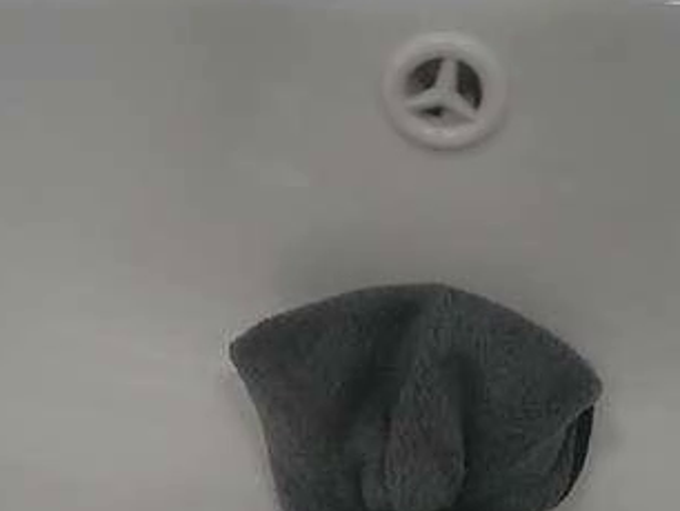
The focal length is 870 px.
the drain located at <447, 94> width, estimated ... 2.8 centimeters
